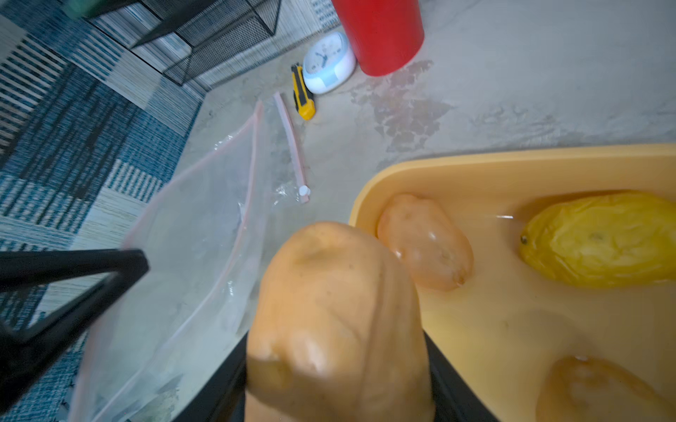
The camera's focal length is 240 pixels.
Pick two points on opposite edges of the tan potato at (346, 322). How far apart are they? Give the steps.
True span: about 5.6 cm
Opposite edges: (253, 322), (420, 322)
Span in pixels = 420 - 253 = 167 px
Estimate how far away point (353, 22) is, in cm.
32.2
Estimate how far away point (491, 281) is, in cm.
21.3
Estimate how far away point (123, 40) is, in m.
0.589
